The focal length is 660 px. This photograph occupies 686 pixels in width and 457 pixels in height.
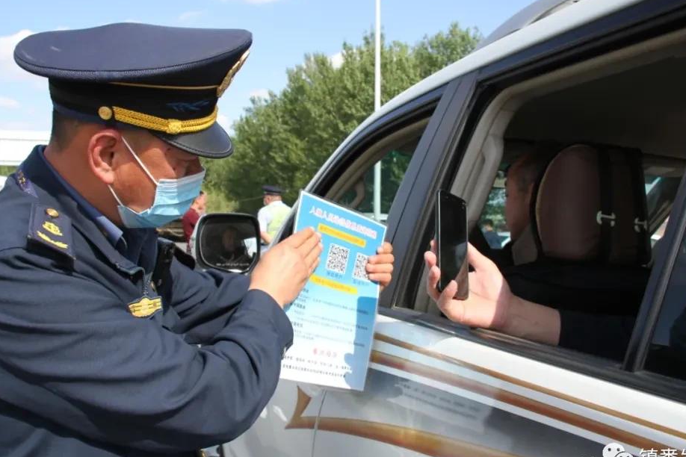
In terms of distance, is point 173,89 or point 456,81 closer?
point 173,89

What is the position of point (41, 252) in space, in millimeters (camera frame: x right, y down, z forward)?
(-537, 42, 1170)

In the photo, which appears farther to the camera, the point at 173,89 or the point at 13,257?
the point at 173,89

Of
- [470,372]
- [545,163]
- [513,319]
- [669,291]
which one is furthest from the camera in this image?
[545,163]

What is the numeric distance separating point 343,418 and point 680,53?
3.83 ft

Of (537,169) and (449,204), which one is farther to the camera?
(537,169)

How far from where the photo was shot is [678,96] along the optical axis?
2.16m

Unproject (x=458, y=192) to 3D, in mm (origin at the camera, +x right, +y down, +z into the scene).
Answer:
(326, -102, 1855)

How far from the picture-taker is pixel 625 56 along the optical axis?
141 centimetres

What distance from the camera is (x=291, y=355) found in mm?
1516

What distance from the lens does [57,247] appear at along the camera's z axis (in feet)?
3.84

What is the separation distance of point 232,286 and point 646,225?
1.25 meters

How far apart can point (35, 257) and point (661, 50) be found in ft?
4.30

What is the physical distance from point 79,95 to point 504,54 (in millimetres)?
981

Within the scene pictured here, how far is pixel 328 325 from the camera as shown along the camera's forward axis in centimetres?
154

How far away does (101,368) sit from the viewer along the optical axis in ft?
3.71

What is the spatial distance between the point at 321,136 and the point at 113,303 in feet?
101

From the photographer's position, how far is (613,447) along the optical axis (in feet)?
3.31

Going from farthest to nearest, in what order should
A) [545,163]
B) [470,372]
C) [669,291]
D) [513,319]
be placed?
1. [545,163]
2. [513,319]
3. [470,372]
4. [669,291]

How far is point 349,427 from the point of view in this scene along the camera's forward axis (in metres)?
1.64

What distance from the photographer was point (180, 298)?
6.04 ft

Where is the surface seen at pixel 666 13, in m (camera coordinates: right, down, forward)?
(0.58, -0.39, 1.18)

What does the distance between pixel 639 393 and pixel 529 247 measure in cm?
130
